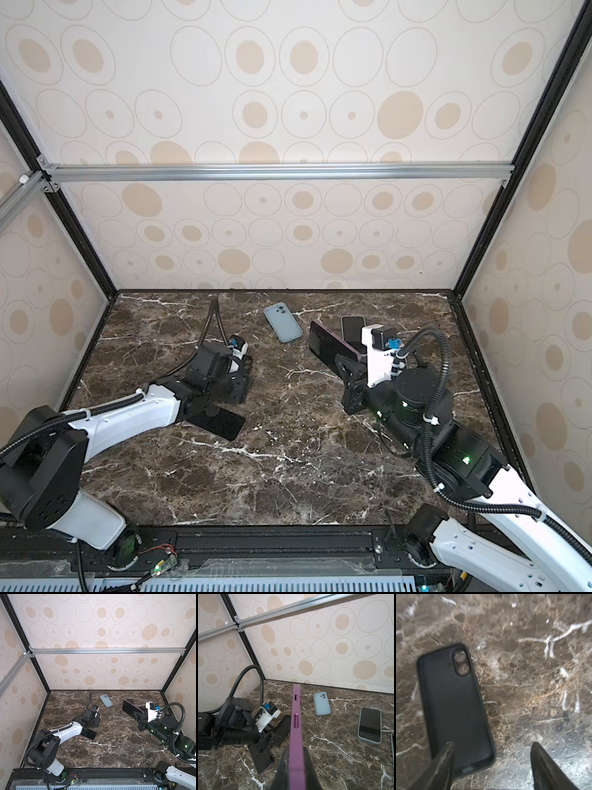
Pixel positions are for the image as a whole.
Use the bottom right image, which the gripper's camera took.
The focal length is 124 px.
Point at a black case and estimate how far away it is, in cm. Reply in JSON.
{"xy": [451, 706], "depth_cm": 16.1}
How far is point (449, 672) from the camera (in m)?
0.170
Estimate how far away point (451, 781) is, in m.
0.083
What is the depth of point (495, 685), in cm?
16.8
